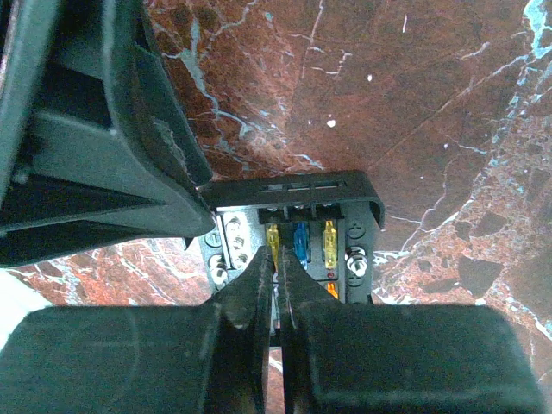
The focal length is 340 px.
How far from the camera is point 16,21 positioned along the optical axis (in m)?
0.041

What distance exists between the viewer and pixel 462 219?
17.3 cm

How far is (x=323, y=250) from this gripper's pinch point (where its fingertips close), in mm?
26

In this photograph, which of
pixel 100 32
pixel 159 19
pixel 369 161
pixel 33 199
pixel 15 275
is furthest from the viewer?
pixel 15 275

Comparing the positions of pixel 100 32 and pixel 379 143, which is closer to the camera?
pixel 100 32

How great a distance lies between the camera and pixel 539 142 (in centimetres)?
15.4

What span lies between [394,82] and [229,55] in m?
0.071

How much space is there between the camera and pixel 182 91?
0.151 metres

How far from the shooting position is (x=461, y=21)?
0.438 feet

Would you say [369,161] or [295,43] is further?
[369,161]

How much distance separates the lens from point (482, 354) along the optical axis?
3.1 centimetres

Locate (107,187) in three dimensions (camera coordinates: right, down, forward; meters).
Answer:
(-0.051, -0.007, 0.100)

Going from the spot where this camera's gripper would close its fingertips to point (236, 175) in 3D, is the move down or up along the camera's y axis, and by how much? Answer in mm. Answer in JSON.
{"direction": "up", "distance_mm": 35}

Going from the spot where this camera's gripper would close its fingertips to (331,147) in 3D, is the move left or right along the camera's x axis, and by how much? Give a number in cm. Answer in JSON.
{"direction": "right", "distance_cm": 3.1}

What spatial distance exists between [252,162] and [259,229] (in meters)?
0.035

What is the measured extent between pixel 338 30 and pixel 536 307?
192mm

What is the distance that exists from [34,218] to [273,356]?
79mm

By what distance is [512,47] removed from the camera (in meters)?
0.137

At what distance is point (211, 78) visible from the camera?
14.8 centimetres

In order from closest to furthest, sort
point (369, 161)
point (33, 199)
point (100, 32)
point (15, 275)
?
1. point (100, 32)
2. point (33, 199)
3. point (369, 161)
4. point (15, 275)

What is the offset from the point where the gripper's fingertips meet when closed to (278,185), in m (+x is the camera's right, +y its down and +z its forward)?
(0.006, -0.029, 0.006)

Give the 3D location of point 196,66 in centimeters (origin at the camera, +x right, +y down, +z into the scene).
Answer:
(-3.6, -6.2, 14.6)

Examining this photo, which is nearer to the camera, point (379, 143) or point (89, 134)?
point (89, 134)

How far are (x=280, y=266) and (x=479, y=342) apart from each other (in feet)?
0.278

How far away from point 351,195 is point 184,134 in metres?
0.071

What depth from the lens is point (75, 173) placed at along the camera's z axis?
90 mm

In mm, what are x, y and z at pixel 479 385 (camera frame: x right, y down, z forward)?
(18, 15, 29)
